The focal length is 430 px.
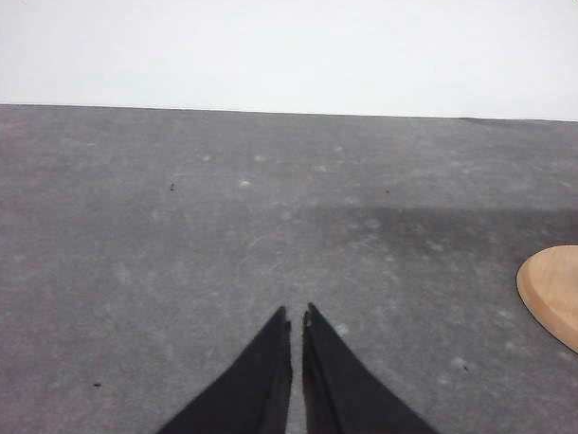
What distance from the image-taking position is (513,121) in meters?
0.74

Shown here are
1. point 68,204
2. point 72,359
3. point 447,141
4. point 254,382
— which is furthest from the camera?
point 447,141

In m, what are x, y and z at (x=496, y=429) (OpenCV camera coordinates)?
(0.113, 0.116, 0.234)

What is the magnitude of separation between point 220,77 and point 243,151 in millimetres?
179

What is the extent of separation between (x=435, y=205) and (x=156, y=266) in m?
0.29

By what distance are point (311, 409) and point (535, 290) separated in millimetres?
287

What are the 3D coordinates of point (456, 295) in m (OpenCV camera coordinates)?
(0.129, 0.060, 0.331)

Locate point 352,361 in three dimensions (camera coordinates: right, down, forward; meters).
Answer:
(0.014, 0.032, 0.094)

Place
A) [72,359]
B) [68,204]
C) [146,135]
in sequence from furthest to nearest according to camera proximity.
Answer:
[146,135]
[68,204]
[72,359]

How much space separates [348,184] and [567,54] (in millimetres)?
497

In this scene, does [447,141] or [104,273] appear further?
[447,141]

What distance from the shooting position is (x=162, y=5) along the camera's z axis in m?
0.62

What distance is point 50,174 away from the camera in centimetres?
47.2

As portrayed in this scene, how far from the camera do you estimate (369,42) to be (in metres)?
0.67

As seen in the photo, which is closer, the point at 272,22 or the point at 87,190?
the point at 87,190

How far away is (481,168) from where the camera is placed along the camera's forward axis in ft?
1.82

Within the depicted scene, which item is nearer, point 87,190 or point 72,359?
point 72,359

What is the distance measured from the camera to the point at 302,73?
68.3cm

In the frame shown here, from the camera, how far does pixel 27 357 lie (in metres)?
0.26

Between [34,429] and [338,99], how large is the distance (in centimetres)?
61.2

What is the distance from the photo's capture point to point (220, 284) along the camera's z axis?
0.33 metres

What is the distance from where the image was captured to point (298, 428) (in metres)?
0.23

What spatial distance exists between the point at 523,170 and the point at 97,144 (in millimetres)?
550
